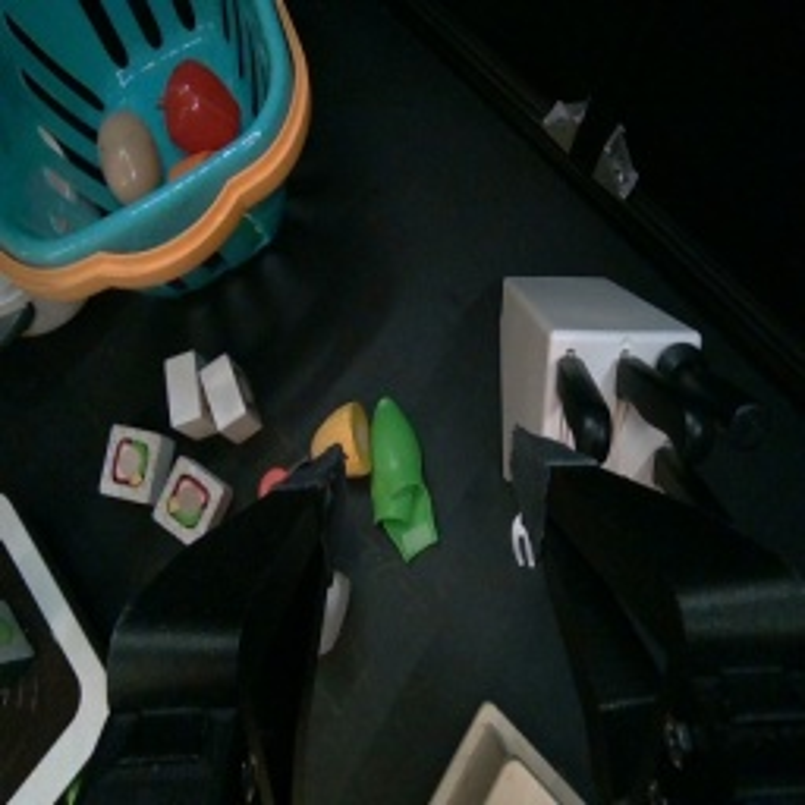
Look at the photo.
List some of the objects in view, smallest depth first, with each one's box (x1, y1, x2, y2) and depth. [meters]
white toy block: [500, 277, 701, 484]; 0.252 m
white toy block: [198, 355, 261, 443]; 0.332 m
white toy block: [164, 349, 217, 440]; 0.336 m
white toy block: [154, 456, 233, 544]; 0.341 m
white toy block: [101, 425, 176, 506]; 0.348 m
red toy tomato: [164, 60, 239, 154]; 0.367 m
beige toy egg: [97, 110, 164, 204]; 0.370 m
teal plastic basket: [0, 0, 308, 299]; 0.383 m

